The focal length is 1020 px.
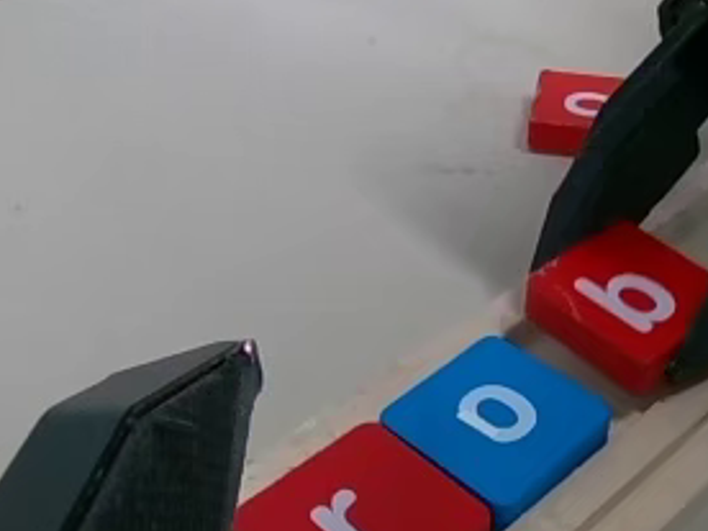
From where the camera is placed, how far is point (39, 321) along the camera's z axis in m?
0.219

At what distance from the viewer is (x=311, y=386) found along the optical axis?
0.199m

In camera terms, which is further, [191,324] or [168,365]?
[191,324]

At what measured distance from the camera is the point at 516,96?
11.33 inches

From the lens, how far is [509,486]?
0.167m

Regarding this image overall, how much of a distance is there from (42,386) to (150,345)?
0.021m

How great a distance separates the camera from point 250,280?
8.87 inches

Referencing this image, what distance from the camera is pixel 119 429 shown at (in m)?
0.077

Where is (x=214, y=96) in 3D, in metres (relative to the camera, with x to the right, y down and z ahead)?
(-0.038, -0.047, 0.294)

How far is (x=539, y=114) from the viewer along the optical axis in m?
0.261

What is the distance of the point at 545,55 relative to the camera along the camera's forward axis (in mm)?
308

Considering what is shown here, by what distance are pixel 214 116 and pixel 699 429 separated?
161mm

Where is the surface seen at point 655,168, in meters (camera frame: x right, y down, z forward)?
(0.066, -0.022, 0.215)

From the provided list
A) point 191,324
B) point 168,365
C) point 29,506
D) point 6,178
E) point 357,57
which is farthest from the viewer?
point 357,57

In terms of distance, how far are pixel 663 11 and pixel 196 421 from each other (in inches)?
6.76

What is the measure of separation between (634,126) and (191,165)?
0.379ft

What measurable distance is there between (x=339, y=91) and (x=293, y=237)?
0.072 meters

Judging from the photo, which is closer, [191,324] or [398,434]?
[398,434]

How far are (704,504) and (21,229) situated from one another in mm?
164

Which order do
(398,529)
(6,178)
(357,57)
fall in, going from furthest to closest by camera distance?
1. (357,57)
2. (6,178)
3. (398,529)

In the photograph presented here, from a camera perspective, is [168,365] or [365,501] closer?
[168,365]

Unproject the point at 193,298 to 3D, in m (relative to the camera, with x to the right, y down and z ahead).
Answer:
(-0.033, 0.007, 0.222)

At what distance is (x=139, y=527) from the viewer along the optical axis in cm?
7.5
